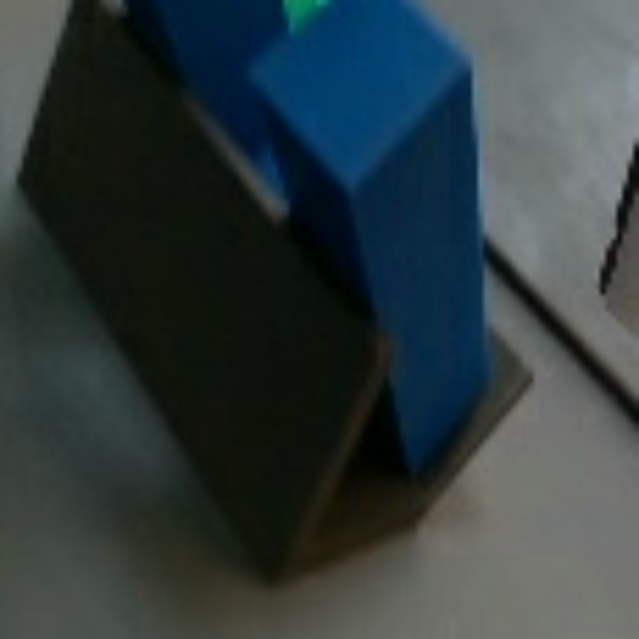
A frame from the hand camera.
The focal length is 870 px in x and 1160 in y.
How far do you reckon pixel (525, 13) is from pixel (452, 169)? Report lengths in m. Roughly 0.329 metres.
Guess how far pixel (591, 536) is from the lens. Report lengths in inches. Pixel (591, 536) sits about 11.1 inches away.
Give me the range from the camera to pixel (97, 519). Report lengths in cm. Roughly 17.8 centimetres.
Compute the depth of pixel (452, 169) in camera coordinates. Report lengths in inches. Around 6.6 inches.
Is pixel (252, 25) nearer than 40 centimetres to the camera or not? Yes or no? Yes.
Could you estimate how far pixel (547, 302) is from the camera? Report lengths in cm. It's 39.4 centimetres away.
